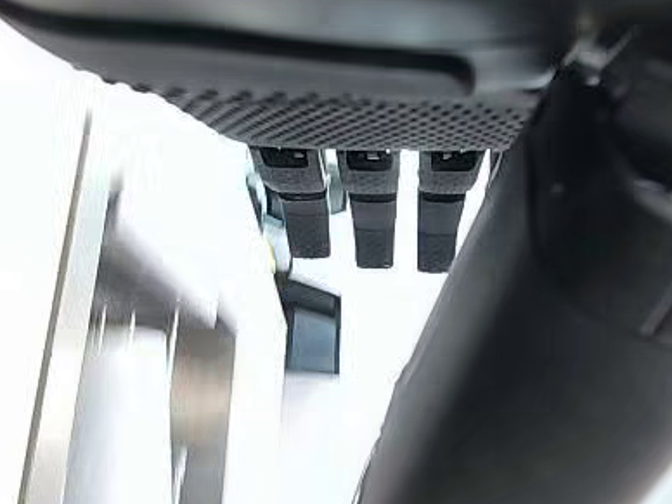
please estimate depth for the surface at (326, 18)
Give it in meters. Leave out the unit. 0.048
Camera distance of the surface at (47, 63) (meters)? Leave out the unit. 0.197
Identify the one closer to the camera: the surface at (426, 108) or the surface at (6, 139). surface at (426, 108)
